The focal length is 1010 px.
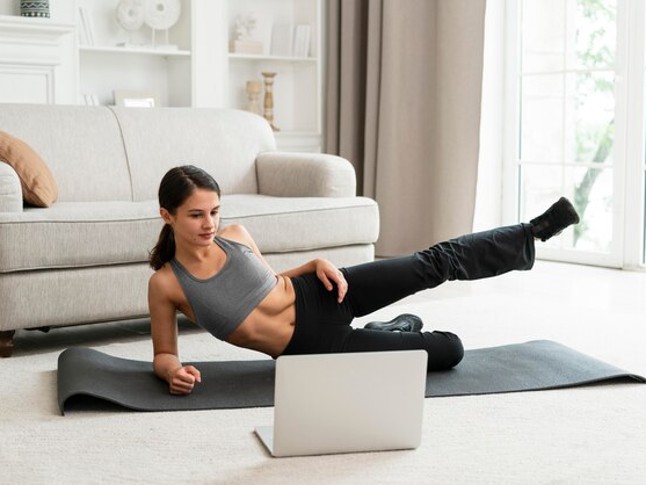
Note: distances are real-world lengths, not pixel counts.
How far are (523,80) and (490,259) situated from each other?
279 cm

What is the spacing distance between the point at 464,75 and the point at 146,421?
125 inches

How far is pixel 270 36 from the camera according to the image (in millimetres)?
5814

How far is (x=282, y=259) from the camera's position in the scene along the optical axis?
3.58 meters

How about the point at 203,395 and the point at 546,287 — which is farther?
the point at 546,287

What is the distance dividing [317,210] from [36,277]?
1.07m

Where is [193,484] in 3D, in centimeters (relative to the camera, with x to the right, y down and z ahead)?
(-25, 46, 193)

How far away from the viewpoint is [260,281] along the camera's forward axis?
258cm

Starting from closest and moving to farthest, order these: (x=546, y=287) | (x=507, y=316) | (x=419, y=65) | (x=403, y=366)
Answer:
(x=403, y=366)
(x=507, y=316)
(x=546, y=287)
(x=419, y=65)

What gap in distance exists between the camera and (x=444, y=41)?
511 centimetres

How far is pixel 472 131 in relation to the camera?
5.04m

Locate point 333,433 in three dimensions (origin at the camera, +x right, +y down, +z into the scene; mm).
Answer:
(22, 395, 2086)

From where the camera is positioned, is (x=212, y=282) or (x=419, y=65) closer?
(x=212, y=282)

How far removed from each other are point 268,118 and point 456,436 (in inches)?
143

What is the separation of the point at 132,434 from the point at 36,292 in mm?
959

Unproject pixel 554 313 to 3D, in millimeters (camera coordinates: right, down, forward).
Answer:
(859, 264, 3728)

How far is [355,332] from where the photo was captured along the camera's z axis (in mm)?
2630

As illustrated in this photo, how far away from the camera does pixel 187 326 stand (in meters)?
3.57

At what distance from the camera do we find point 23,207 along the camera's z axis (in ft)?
11.3

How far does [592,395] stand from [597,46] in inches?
109

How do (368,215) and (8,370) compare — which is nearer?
(8,370)

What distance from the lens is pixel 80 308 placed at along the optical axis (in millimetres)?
3152

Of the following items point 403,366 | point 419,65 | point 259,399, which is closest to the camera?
point 403,366
